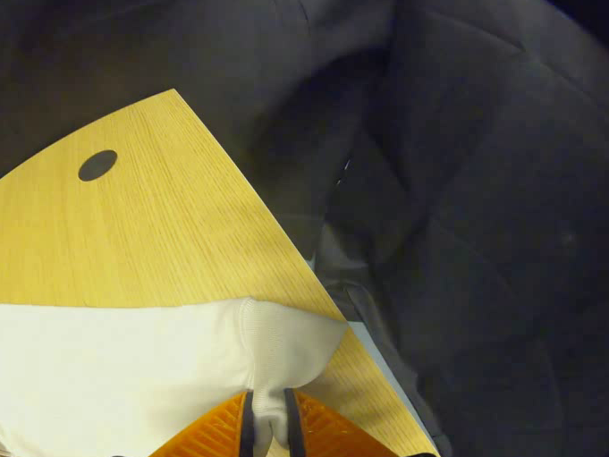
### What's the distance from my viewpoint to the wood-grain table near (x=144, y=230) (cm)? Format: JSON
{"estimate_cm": 20.8}

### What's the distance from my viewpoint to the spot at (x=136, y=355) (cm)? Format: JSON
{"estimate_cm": 14.7}

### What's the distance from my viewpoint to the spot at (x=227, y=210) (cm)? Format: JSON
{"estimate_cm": 22.1}

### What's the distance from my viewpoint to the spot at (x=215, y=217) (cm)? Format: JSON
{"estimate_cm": 21.7}

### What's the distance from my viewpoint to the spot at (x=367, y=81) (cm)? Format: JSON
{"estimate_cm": 44.5}

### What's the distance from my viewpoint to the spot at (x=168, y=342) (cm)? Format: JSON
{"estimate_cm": 15.6}

